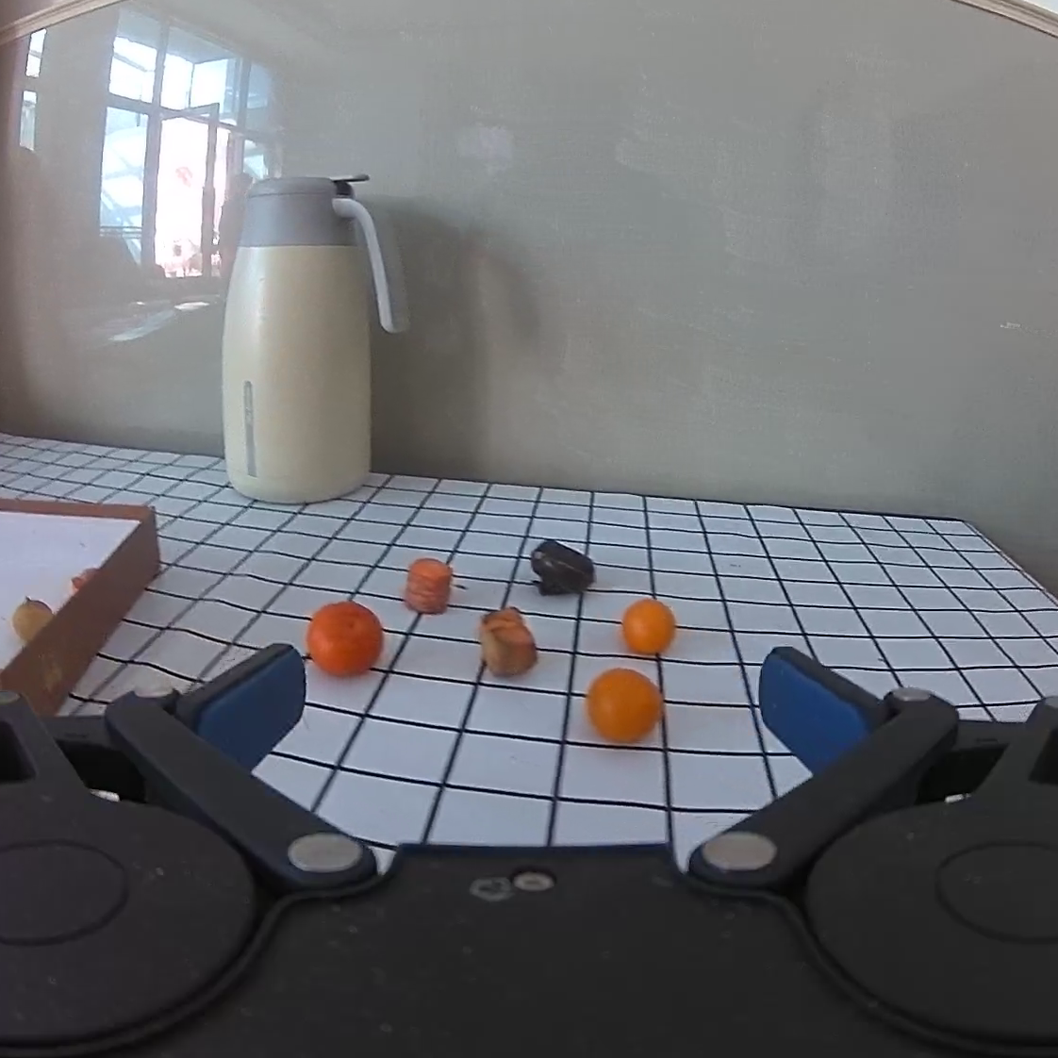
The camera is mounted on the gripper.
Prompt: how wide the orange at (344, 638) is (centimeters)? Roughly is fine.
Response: 4

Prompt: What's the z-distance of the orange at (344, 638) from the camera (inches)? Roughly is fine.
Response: 13

